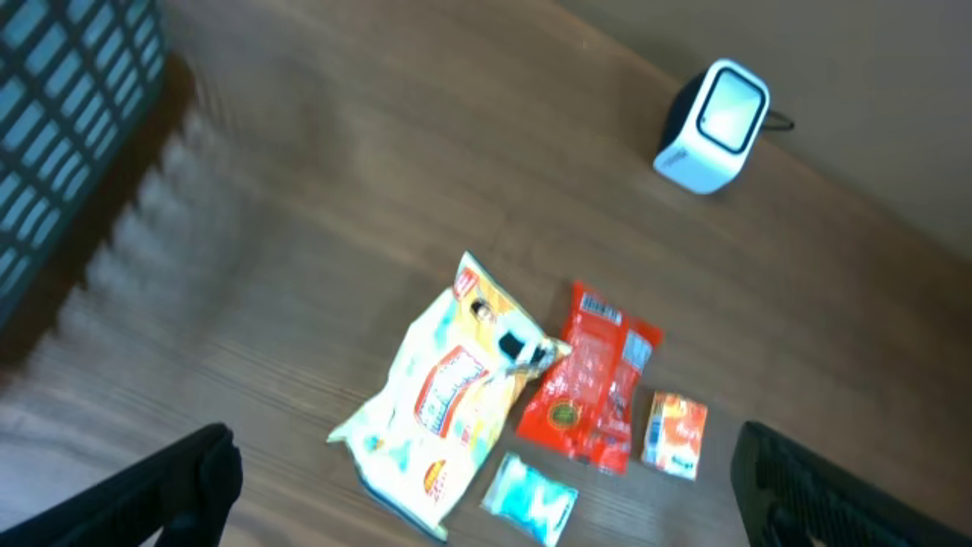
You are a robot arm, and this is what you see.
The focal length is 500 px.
Reaching the small teal packet at (532, 500) means the fingers travel 1.5 in to the right, 11.3 in down and 8.8 in forward.
The remaining forward travel before the fingers are even with the red snack packet at (574, 423) is 11.0 in.
The left-right offset of the red snack packet at (574, 423) with respect to the end effector is 3.2 in to the right.
